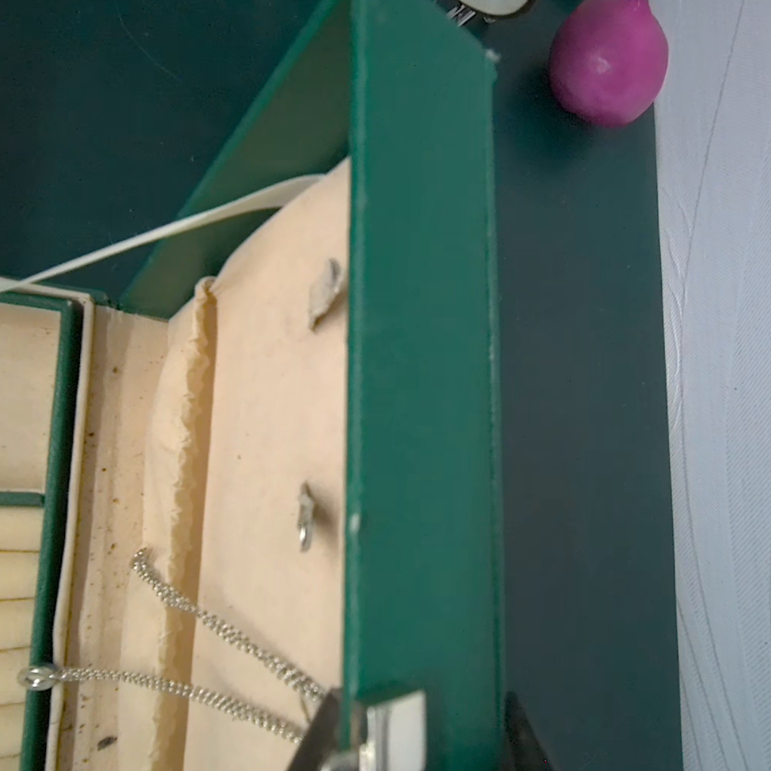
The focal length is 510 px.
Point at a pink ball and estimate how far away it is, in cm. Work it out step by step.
Pixel: (609, 48)
Opposite edges: (549, 59), (667, 59)
Apparent span = 667 - 549 = 118 px
Real span ≈ 8.0 cm
Distance from the camera = focal length × real span / apparent span = 510 × 8.0 / 118 = 34.6 cm
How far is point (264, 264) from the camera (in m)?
0.146
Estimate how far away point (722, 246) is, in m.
0.405
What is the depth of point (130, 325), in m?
0.198
